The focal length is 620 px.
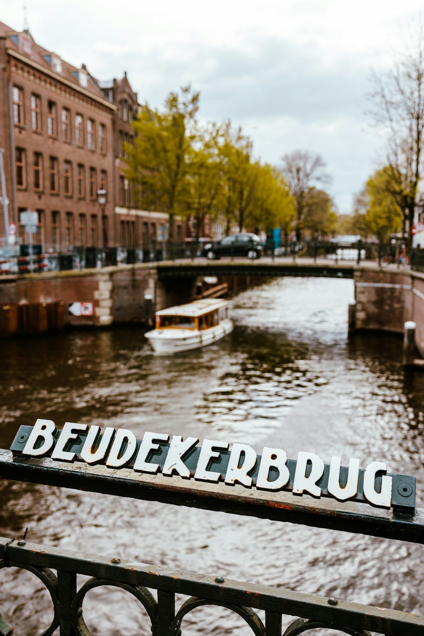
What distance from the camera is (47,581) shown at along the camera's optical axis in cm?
277

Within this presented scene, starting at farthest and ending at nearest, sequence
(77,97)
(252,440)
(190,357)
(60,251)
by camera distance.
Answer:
(77,97) > (60,251) > (190,357) > (252,440)

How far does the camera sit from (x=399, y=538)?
7.89 feet

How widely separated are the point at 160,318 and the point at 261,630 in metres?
26.3

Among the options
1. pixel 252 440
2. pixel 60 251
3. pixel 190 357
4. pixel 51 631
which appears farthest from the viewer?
pixel 60 251

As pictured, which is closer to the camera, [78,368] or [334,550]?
[334,550]

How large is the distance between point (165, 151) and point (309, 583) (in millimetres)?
35766

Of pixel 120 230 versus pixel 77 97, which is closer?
pixel 77 97

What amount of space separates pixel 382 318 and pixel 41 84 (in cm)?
2635

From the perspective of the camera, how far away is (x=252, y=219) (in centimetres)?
6181

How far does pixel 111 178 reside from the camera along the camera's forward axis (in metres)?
51.0

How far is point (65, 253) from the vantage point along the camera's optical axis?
125 feet

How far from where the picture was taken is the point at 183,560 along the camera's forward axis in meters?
9.95

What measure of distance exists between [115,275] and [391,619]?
32.7 meters

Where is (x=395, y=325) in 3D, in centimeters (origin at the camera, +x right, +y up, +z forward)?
(928, -36, 3123)

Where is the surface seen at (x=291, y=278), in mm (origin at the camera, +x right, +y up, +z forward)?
(9983, 4872, 77250)

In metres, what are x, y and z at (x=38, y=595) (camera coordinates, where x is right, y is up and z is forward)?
(-2.49, -3.99, 8.91)

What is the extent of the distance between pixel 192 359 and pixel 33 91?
917 inches

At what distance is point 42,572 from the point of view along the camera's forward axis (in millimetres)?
2777

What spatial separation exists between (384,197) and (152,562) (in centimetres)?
4314

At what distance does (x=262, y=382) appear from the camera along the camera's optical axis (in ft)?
71.6

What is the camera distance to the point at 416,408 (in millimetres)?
18141

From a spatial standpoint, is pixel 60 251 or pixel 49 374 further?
pixel 60 251
